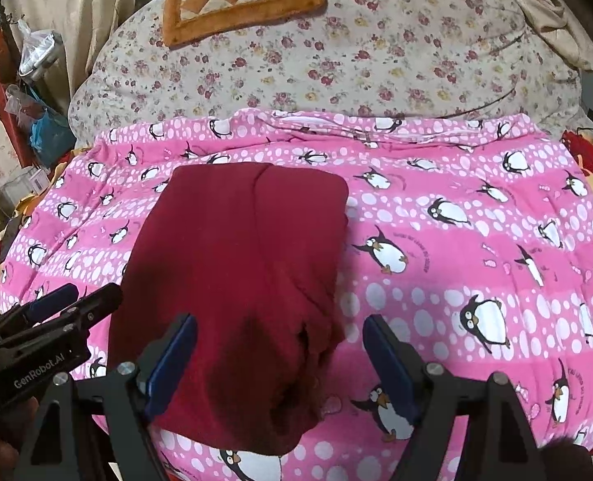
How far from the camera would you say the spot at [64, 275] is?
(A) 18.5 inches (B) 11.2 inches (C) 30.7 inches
(B) 11.2 inches
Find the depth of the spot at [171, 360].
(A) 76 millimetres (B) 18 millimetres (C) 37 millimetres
(A) 76 millimetres
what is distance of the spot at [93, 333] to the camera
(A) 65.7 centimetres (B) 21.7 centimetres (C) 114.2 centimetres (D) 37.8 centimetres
(B) 21.7 centimetres
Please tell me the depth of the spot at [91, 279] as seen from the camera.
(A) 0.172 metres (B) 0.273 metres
(B) 0.273 metres
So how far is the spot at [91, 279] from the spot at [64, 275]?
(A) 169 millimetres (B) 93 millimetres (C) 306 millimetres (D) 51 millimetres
(B) 93 millimetres
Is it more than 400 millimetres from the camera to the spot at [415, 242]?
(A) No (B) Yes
(A) No
